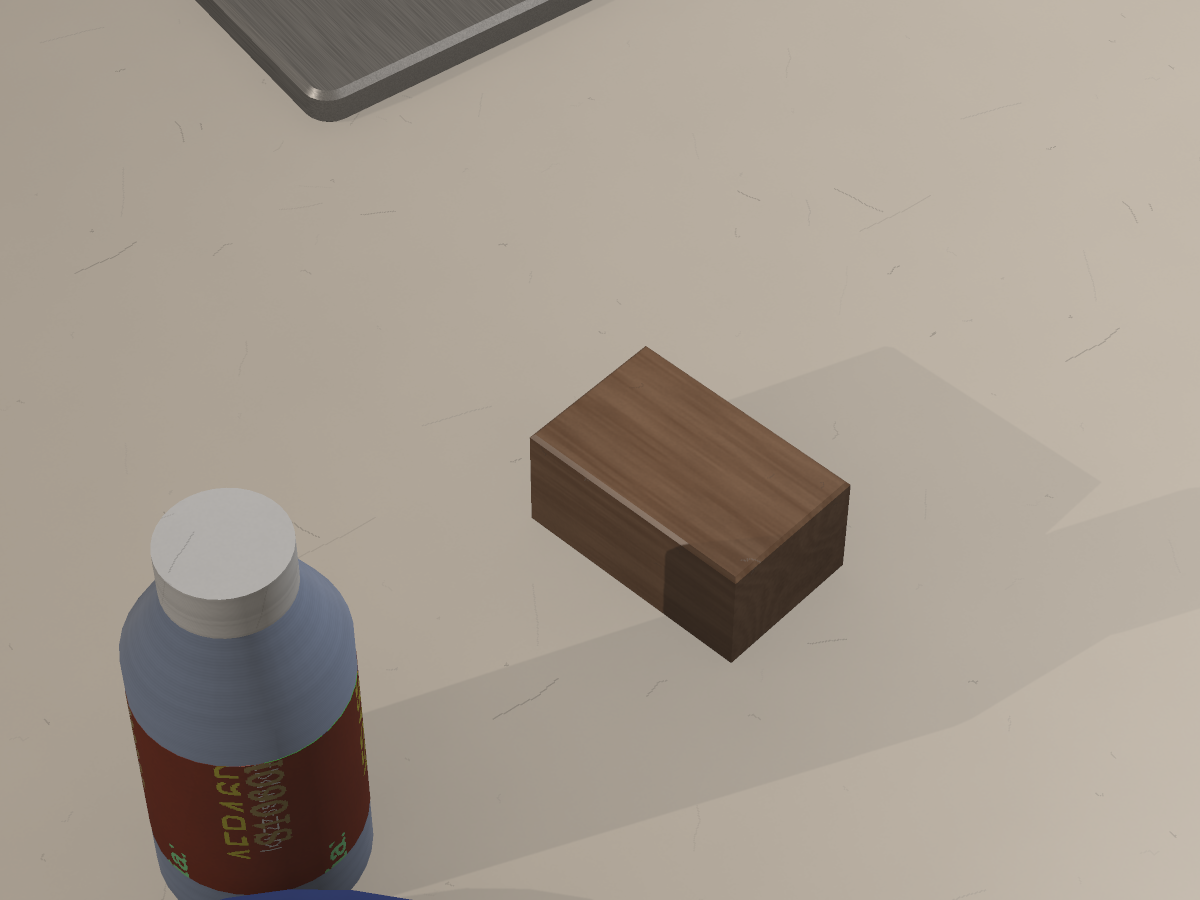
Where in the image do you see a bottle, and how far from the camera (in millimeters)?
[246,706], 645 millimeters

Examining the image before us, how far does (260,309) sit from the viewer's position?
83.2 centimetres

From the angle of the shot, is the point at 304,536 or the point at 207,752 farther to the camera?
the point at 304,536

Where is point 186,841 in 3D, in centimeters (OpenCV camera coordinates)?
(-9.2, 8.7, 68.3)

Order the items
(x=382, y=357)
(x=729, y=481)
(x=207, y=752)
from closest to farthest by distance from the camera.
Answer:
(x=207, y=752) < (x=729, y=481) < (x=382, y=357)

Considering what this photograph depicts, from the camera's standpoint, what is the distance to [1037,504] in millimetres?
787

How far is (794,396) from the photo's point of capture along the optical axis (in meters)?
0.812

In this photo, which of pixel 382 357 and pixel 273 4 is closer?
pixel 382 357

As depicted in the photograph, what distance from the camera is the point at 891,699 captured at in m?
0.747

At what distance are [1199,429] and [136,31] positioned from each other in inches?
13.05

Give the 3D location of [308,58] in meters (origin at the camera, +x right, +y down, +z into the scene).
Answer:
(-0.083, -0.112, 0.881)

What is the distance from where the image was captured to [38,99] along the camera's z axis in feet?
2.909

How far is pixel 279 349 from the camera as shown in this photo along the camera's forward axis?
0.822m

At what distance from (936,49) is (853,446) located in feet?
0.517

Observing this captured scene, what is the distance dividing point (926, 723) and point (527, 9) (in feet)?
0.879

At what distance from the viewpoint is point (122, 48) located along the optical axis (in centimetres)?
90.1

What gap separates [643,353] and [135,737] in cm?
17.6

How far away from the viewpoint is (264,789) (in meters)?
0.662
